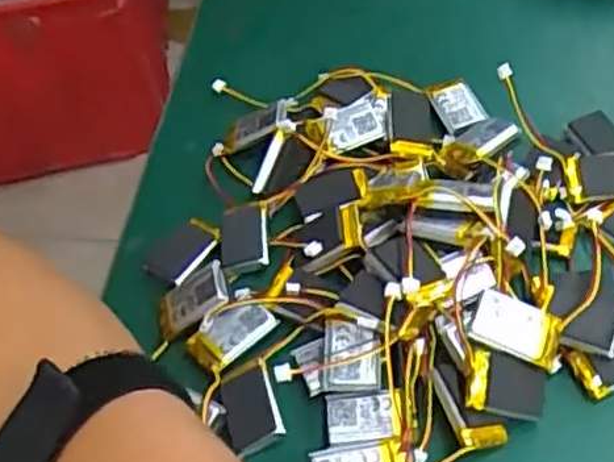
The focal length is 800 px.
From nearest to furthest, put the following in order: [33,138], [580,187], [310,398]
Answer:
[310,398]
[580,187]
[33,138]

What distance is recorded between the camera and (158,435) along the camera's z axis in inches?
9.06

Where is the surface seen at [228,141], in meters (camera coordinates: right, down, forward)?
(-0.036, -0.042, 0.382)

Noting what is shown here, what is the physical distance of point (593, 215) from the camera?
0.309 m

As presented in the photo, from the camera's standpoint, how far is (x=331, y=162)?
14.10 inches

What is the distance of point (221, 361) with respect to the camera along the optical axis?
0.311 meters

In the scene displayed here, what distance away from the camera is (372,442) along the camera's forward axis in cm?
27.6

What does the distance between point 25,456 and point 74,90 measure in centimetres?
119.9

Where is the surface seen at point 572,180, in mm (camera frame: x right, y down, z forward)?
(113, -21, 333)

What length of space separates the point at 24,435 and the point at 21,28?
1.164 metres

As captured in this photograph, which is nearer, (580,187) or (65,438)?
(65,438)

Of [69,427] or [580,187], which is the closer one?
[69,427]

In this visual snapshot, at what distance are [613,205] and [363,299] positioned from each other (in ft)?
0.383

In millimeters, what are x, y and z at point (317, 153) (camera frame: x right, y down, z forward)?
(5, -34, 353)

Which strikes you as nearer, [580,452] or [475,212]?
[580,452]

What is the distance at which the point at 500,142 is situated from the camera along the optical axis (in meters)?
0.335

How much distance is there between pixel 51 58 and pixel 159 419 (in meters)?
1.183

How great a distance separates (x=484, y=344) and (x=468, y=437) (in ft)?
0.105

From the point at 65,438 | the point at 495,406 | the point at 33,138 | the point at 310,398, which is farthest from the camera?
the point at 33,138

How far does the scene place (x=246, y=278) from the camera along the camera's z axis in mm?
338

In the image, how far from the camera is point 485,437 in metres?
0.274

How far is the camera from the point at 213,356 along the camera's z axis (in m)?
0.311

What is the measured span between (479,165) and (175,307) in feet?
0.458
